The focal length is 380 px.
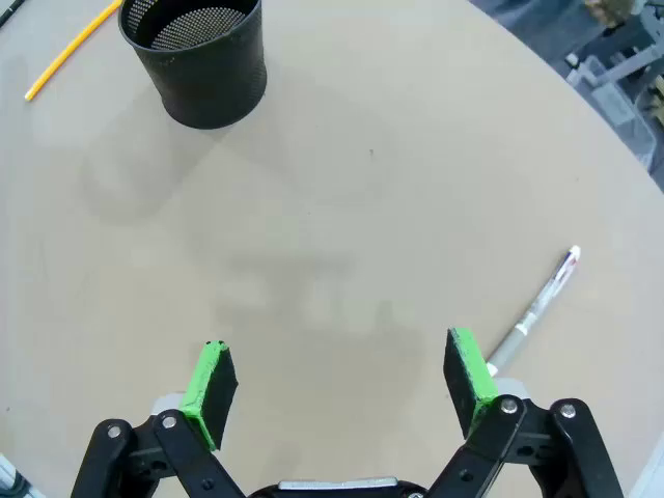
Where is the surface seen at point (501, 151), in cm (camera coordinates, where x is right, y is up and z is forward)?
(13.9, 8.6, 28.0)

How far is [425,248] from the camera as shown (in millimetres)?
262

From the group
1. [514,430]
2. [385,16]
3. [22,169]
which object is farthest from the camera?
[385,16]

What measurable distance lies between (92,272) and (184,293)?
2.81 inches

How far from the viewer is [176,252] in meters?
0.237

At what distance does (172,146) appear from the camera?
0.242 m

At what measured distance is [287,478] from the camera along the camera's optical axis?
234 mm

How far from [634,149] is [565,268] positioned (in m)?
1.629

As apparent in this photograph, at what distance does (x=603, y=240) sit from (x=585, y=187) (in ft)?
0.173

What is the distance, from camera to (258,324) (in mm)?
241

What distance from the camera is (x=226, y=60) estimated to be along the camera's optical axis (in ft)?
0.593

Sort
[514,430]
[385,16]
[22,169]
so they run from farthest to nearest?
[385,16]
[22,169]
[514,430]

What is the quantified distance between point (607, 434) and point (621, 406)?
3.3cm

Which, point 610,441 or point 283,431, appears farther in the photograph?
point 610,441

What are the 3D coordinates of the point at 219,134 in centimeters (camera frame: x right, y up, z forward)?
(-8.0, 8.6, 24.8)

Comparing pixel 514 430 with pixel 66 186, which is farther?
pixel 66 186

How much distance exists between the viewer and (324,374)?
0.802 feet

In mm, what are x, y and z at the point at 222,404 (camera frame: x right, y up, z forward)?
(-37, -49, 116)

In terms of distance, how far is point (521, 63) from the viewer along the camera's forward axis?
29.3 centimetres

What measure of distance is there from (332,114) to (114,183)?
166 mm

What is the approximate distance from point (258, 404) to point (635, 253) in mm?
380

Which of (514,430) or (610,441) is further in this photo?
(610,441)

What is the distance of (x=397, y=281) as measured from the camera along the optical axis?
0.257 metres
